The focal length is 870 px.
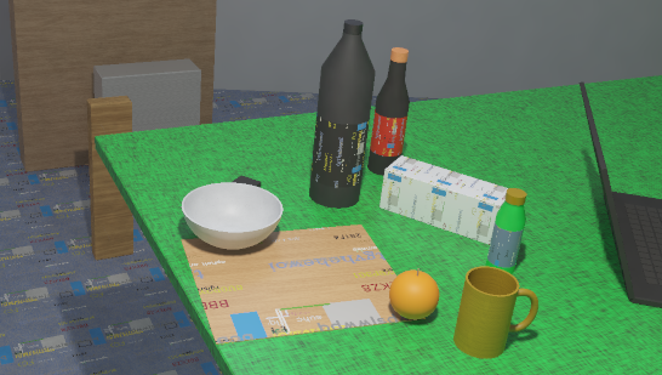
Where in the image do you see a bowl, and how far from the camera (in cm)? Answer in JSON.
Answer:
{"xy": [232, 214], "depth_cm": 139.8}

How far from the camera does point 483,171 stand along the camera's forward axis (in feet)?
5.451

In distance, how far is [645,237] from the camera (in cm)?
146.8

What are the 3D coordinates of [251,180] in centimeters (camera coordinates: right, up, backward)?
(-13.2, 1.2, -145.3)

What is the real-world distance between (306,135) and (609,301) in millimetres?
683

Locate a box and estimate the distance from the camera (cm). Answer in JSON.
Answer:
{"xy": [441, 198], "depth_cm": 142.9}

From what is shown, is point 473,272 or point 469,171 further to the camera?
point 469,171

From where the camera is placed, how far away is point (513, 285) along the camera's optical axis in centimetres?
115.3

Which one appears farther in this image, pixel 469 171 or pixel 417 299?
pixel 469 171

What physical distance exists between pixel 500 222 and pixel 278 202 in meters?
0.340

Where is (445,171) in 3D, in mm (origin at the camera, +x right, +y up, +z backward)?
(193, 27, -1474)

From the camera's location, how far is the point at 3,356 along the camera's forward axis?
2.391 metres

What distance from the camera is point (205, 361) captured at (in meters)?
2.460

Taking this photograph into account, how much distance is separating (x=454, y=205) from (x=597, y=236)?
26.0 cm

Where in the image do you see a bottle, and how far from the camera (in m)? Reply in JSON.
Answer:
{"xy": [389, 115], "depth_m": 1.550}

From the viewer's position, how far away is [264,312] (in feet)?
3.918

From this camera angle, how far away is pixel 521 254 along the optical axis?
1.405 meters

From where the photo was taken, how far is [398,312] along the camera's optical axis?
1.201 meters

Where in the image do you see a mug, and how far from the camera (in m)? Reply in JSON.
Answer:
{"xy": [489, 312], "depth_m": 1.122}

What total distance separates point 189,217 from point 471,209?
452mm
